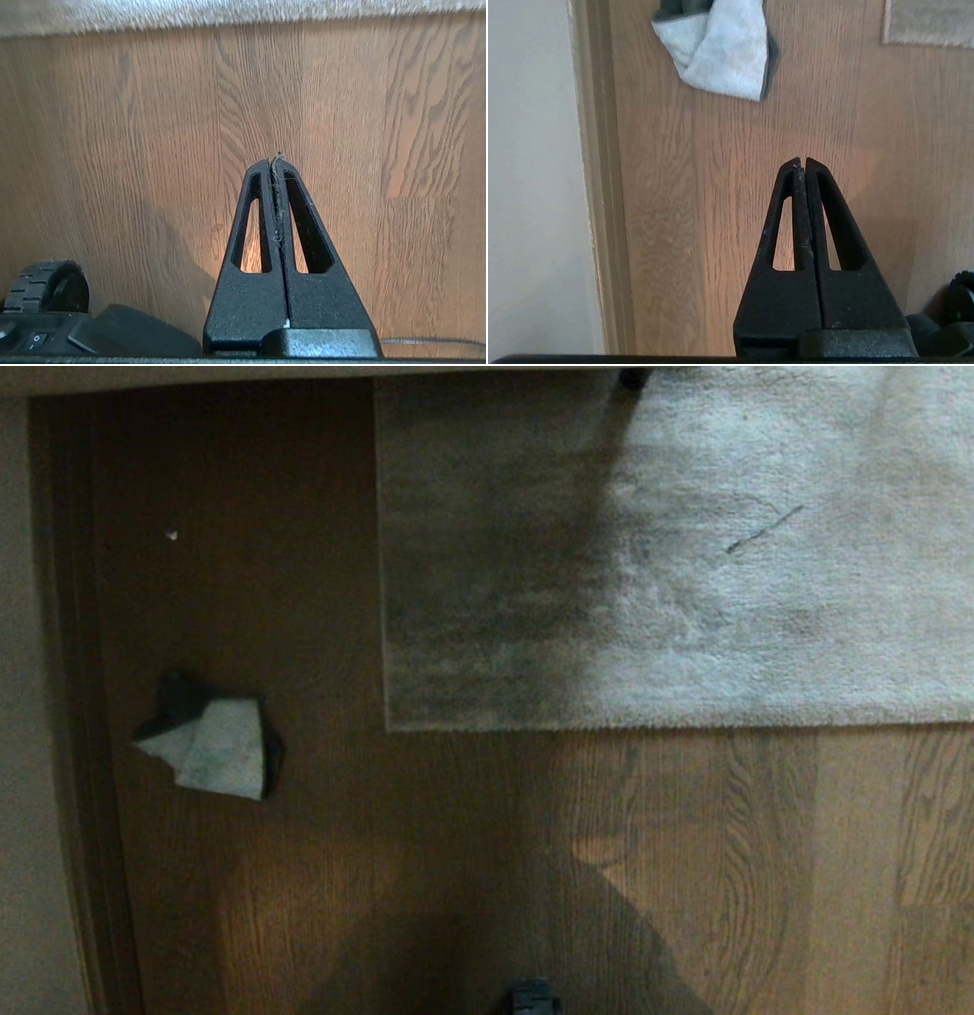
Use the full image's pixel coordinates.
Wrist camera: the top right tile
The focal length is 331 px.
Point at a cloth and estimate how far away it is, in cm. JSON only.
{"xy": [722, 47], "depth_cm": 46.3}
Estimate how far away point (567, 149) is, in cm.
42.5
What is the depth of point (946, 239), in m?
0.569
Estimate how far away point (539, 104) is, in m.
0.366
